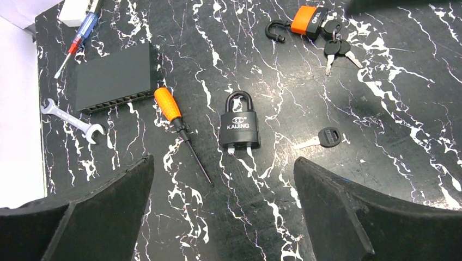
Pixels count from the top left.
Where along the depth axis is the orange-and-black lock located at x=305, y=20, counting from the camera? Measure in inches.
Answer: approx. 13.9 in
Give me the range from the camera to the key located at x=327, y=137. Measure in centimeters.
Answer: approx. 31.8 cm
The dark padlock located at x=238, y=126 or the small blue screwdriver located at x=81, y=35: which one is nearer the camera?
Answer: the dark padlock
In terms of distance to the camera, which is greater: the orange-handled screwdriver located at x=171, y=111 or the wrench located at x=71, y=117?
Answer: the wrench
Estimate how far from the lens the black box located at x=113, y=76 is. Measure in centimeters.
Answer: approx. 42.4 cm
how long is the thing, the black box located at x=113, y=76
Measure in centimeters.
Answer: approx. 16.3 cm
